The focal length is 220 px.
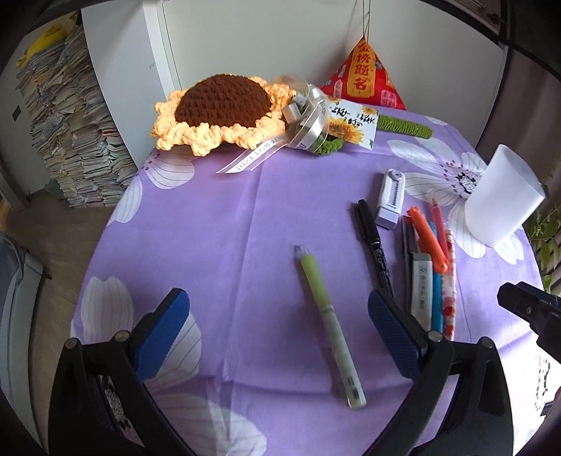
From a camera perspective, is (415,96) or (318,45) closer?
(318,45)

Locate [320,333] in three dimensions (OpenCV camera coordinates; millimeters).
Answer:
(27, 72, 134)

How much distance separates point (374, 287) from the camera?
15.2cm

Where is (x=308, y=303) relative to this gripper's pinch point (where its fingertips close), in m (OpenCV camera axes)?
(0.019, 0.019, 0.017)

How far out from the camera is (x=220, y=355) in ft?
0.412

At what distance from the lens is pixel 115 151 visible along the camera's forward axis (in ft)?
2.191

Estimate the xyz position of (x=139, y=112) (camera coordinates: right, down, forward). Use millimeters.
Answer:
(-426, -349, 469)

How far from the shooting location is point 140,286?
156 millimetres

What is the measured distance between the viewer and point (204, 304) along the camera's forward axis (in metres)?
0.148

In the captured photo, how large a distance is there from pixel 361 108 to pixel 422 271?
247 millimetres

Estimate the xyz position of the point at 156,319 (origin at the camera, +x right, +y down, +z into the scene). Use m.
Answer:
(-0.055, 0.040, 0.077)

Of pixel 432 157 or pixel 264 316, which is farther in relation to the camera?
pixel 432 157

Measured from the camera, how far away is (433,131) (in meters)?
0.297

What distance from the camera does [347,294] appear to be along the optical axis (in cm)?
15.0

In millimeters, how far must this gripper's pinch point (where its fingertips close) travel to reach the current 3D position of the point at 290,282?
28

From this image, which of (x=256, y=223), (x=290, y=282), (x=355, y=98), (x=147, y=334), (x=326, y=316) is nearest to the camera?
(x=147, y=334)

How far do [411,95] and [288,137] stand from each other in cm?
52.7

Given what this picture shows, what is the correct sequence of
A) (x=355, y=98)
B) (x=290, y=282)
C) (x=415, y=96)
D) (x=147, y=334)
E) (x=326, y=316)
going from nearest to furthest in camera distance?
1. (x=147, y=334)
2. (x=326, y=316)
3. (x=290, y=282)
4. (x=355, y=98)
5. (x=415, y=96)

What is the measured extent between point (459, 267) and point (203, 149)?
0.287 metres

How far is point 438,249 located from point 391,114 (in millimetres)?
292

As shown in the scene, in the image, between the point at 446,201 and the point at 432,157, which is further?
the point at 432,157

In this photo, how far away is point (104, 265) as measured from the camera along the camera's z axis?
0.545ft

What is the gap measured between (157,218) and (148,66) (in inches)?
19.36

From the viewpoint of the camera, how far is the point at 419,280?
0.439 feet

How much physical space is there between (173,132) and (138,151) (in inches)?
21.94

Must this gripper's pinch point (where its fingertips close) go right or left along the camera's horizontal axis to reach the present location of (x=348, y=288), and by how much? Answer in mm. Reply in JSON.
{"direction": "right", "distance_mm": 50}

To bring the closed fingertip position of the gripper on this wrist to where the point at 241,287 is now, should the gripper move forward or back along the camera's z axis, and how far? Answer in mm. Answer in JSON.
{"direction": "forward", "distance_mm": 26}
